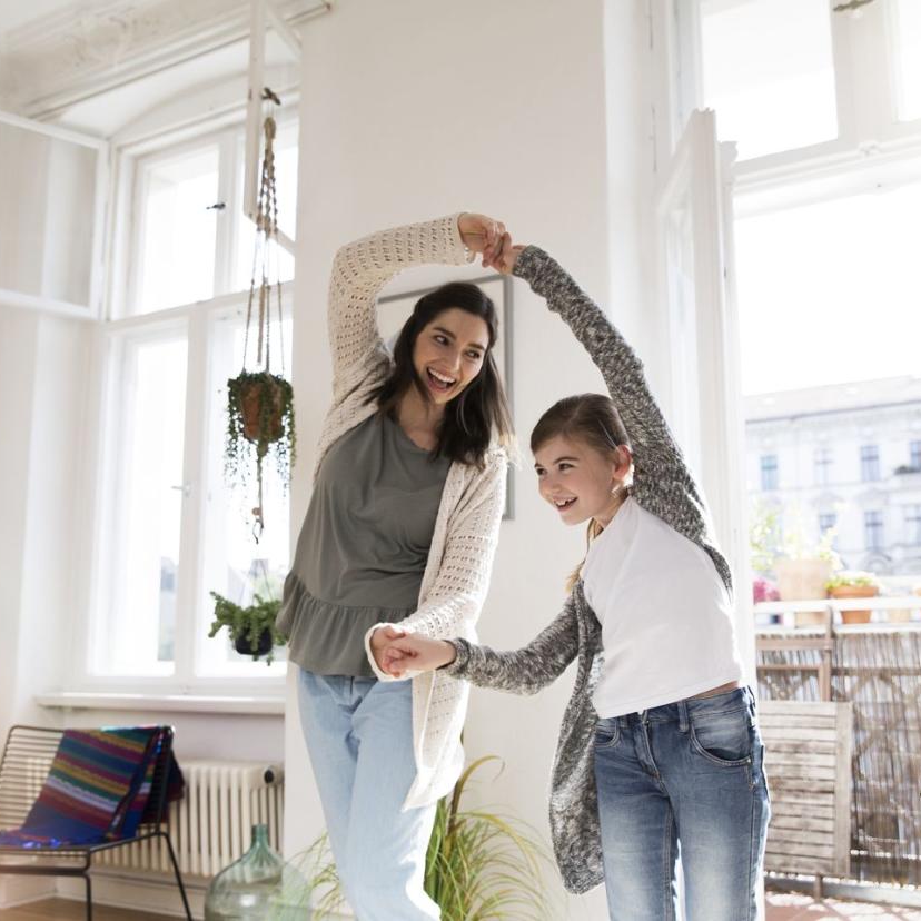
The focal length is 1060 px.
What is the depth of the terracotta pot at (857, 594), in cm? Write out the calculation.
Edge pixels: (827, 595), (878, 595)
Real size ≈ 25.0 cm
Size in pixels = 878 - 827 = 51 px
Distance = focal length × real size / size in pixels = 1060 × 25.0 / 51 = 519.6 cm
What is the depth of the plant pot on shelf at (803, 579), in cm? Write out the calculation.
Edge pixels: (774, 570), (833, 570)
Real size ≈ 29.8 cm
Size in pixels = 833 - 774 = 59 px
Distance = focal length × real size / size in pixels = 1060 × 29.8 / 59 = 535.4 cm
